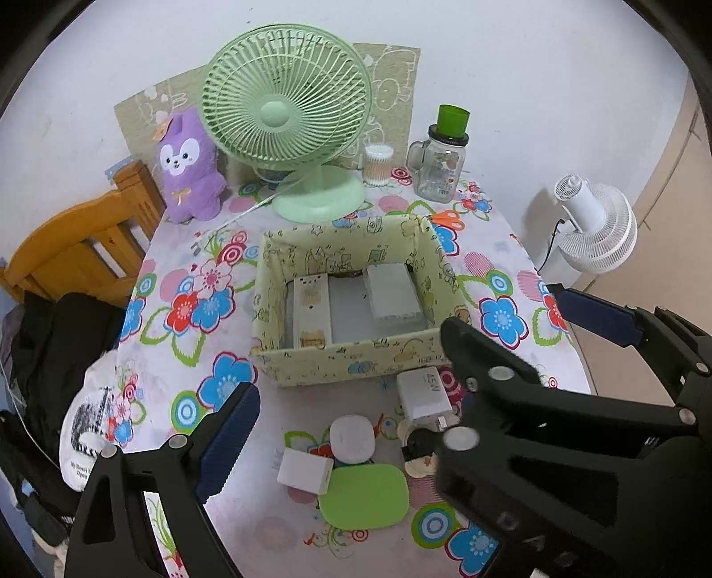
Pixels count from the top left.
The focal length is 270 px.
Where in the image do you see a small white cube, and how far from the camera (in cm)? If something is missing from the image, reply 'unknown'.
(306, 470), 23 centimeters
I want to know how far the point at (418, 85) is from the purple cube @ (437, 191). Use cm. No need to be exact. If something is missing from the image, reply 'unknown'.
unknown
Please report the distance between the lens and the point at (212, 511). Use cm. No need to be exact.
About 22 centimeters
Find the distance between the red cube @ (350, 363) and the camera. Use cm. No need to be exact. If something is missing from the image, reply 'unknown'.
unknown
